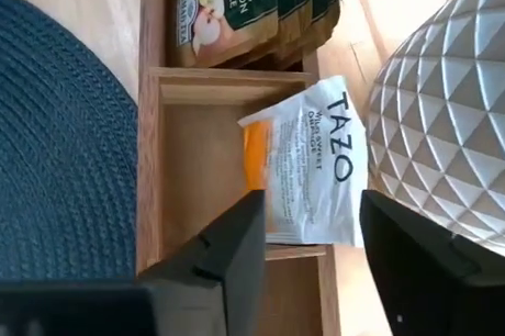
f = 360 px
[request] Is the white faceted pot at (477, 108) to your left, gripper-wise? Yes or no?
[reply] No.
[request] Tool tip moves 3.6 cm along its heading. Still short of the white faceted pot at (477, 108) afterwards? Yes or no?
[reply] No.
